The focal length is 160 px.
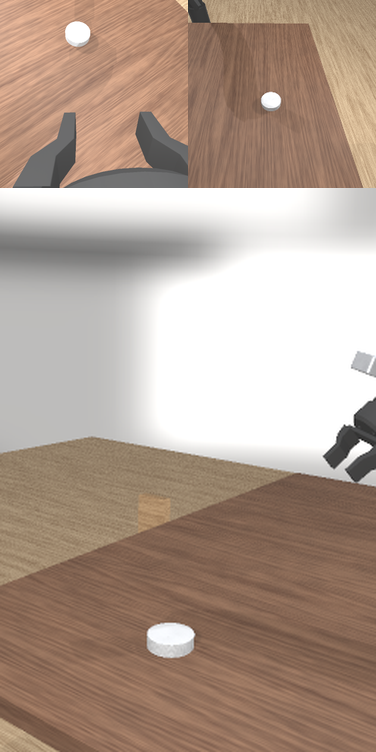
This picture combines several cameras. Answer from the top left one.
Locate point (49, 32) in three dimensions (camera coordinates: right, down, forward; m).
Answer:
(-0.108, -0.151, 0.380)

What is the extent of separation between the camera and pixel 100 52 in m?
0.388

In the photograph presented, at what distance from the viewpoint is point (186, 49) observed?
432 millimetres

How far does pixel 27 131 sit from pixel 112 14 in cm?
35.7

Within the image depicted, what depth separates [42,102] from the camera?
1.094 ft

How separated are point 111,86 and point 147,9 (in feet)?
0.843

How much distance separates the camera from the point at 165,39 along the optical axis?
0.430 metres

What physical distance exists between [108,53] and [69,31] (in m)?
0.106

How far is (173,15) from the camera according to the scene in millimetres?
457

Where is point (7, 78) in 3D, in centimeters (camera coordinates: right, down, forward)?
(-18.8, -3.3, 33.4)

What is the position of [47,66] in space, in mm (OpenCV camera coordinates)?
(-107, -62, 356)

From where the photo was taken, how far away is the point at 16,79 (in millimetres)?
336

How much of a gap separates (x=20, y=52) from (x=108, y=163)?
306mm

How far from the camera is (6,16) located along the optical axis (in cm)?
37.2

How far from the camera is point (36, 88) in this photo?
1.113ft

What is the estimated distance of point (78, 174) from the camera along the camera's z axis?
0.311 meters
